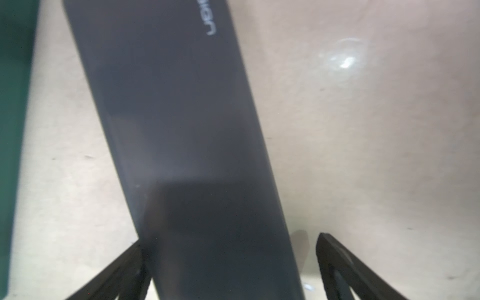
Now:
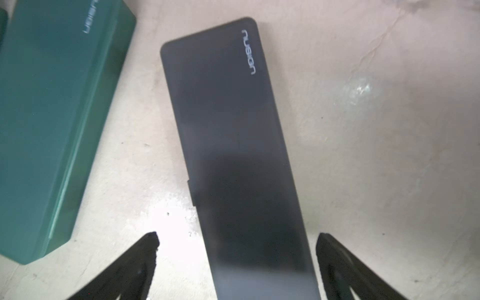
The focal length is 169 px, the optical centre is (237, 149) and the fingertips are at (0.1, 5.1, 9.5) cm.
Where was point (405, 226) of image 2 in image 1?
[436, 214]
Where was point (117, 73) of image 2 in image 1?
[26, 60]
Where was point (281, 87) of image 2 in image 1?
[263, 53]
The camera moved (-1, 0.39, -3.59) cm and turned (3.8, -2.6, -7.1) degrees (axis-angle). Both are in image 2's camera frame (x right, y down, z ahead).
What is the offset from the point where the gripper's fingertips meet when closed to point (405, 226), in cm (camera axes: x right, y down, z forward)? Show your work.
Match in image 1: (436, 214)
Lens distortion: small
Corrected for the turn = (436, 214) rotated by (-3.8, 2.6, 7.1) degrees = (451, 259)
Parallax in x = 451 − 405 = 46 px
Pixels from centre = 451 − 237 = 214 px
Depth = (focal length × move right − pixels from centre × move ahead) ÷ parallax = (169 × (-1) − 214 × (-3.59)) ÷ 46 = (-169 − (-768.26)) ÷ 46 = 599.26 ÷ 46 = 13.0 cm
Right of the camera ≈ 13.1 cm
Down from the camera ≈ 5.6 cm
Offset = (right, down, depth) − fingertips = (13.1, 5.6, 13.0) − (0.1, 5.1, 9.5) = (13.0, 0.5, 3.5) cm
Would the fingertips close on that exact spot? no
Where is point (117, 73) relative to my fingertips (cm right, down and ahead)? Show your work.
Match in image 1: (26, 60)
Lens distortion: small
Corrected for the turn = (26, 60) rotated by (-3.8, 2.6, 7.1) degrees = (62, 55)
Parallax in x = 62 − 117 = -55 px
Pixels from centre = 62 − 237 = -175 px
Depth = (focal length × move right − pixels from centre × move ahead) ÷ parallax = (169 × (-1) − (-175) × (-3.59)) ÷ (-55) = (-169 − 628.25) ÷ (-55) = -797.25 ÷ (-55) = 14.5 cm
Right of the camera ≈ -10.3 cm
Down from the camera ≈ -6.1 cm
Offset = (right, down, depth) − fingertips = (-10.3, -6.1, 14.5) − (0.1, 5.1, 9.5) = (-10.4, -11.2, 5.0) cm
Would the fingertips close on that exact spot? no
